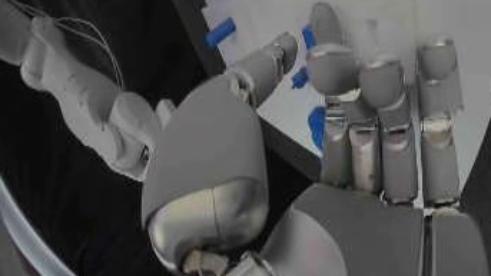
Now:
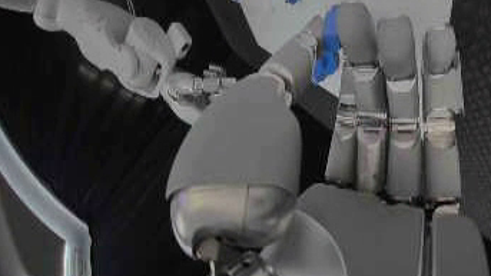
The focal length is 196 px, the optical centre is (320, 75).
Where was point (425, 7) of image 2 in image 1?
[462, 97]
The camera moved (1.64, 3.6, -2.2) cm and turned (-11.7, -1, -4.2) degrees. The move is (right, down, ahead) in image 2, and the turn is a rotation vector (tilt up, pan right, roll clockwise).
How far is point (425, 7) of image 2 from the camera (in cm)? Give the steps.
In image 1: (462, 97)
Lens distortion: too large to triangulate
Estimated depth ≈ 12.9 cm
